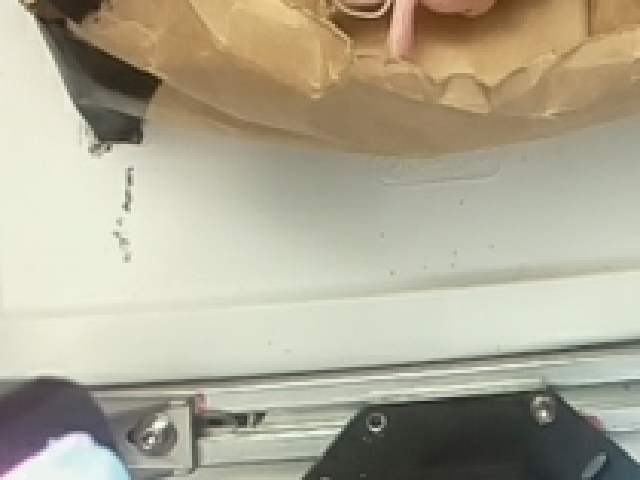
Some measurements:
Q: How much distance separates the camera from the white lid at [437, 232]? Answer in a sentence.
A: The white lid at [437, 232] appears at a camera distance of 28.7 cm.
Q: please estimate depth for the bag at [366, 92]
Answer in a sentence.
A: The bag at [366, 92] lies at roughly 16.1 cm from the camera.
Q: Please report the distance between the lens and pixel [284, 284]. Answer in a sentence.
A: The range from the camera to pixel [284, 284] is 29.2 cm.
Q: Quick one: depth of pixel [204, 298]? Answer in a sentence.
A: Pixel [204, 298] has a depth from the camera of 29.6 cm.
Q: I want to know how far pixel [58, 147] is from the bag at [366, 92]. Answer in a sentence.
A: Measured point to point, pixel [58, 147] and the bag at [366, 92] are 18.0 cm apart.
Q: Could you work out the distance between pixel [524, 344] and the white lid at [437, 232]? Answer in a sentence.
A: A straight line from pixel [524, 344] to the white lid at [437, 232] would be 5.3 cm long.
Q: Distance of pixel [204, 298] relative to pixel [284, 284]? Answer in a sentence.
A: A string stretched from pixel [284, 284] to pixel [204, 298] would measure 3.1 cm.
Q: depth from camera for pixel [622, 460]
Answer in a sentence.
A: The camera depth at pixel [622, 460] is 26.3 cm.
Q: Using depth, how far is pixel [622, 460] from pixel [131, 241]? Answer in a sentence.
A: The actual distance between pixel [622, 460] and pixel [131, 241] is close to 19.8 cm.
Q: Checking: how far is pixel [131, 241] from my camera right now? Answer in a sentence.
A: In camera coordinates, pixel [131, 241] has a depth of 29.8 cm.
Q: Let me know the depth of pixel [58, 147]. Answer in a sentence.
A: The z-distance from the camera to pixel [58, 147] is 30.1 cm.
